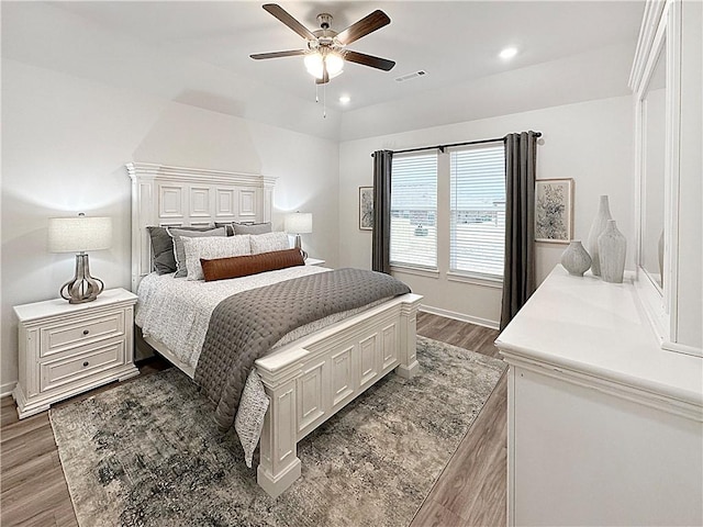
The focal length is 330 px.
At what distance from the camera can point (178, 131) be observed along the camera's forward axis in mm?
3541

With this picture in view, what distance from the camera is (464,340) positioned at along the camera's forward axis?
12.3 feet

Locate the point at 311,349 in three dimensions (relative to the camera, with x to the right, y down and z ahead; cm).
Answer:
(-24, 52, 201)

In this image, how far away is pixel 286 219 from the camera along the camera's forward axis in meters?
4.48

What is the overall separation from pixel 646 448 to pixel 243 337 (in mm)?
1740

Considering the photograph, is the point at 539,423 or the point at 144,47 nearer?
the point at 539,423

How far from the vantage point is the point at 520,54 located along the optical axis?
3.09 meters

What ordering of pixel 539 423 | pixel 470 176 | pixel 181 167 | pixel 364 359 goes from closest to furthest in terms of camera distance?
pixel 539 423 < pixel 364 359 < pixel 181 167 < pixel 470 176

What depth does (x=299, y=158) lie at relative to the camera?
16.0 ft

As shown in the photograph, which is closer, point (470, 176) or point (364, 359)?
point (364, 359)

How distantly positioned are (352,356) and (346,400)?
31 cm

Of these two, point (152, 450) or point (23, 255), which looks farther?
point (23, 255)

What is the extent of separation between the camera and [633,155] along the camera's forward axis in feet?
10.3

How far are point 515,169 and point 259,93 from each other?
309 cm

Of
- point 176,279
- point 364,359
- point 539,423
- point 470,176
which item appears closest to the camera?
point 539,423

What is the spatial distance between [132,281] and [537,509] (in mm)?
3566

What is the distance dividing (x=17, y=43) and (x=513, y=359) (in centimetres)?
384

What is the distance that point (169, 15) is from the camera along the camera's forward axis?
2.48 meters

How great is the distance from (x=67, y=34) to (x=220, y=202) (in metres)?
1.84

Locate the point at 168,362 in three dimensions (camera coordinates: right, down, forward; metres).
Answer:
(-1.79, 0.97, 3.23)

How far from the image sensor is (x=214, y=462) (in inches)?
76.1

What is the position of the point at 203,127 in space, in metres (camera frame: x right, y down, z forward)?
(-1.68, -1.54, 3.75)

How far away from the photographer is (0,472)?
186 centimetres
